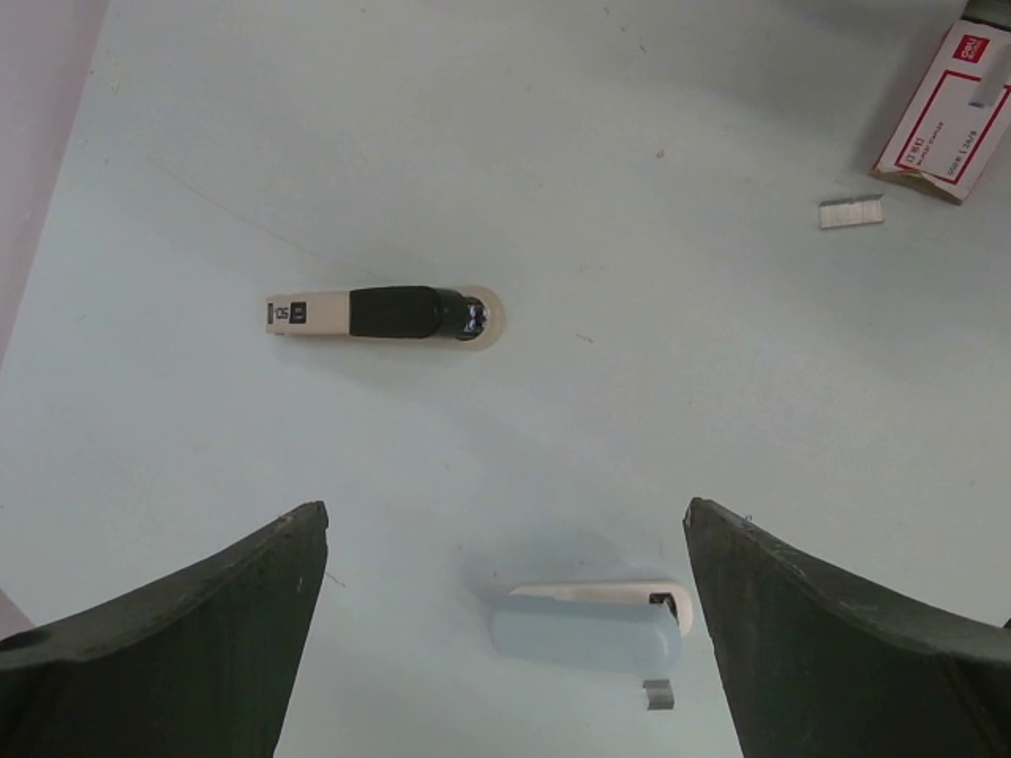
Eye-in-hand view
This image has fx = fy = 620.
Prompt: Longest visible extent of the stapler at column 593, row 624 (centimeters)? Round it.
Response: close to 11 cm

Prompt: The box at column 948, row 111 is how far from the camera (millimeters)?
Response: Around 265 mm.

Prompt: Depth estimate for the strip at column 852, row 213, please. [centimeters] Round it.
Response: Its depth is about 29 cm.

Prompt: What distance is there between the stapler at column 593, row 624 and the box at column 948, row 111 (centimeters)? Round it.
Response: Around 28 cm.

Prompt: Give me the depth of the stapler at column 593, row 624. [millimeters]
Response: The camera is 291 mm from the stapler at column 593, row 624.

